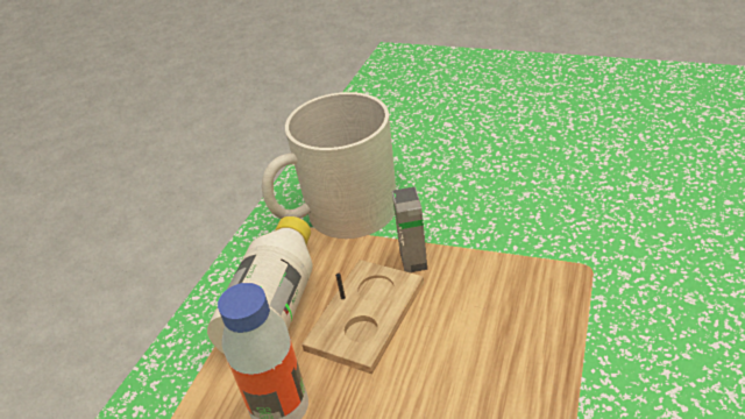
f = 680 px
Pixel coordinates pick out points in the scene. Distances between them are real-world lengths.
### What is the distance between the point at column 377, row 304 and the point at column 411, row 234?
62 mm

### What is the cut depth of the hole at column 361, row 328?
7 mm

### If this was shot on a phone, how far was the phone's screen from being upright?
40°

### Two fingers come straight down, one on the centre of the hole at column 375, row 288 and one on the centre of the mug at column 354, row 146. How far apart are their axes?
118 mm

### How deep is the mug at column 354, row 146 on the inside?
97 mm

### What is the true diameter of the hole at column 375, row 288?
30 mm

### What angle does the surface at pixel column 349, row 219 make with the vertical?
2°

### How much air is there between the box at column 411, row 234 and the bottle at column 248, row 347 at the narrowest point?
133 mm

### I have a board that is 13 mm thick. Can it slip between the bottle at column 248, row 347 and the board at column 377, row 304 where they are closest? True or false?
True

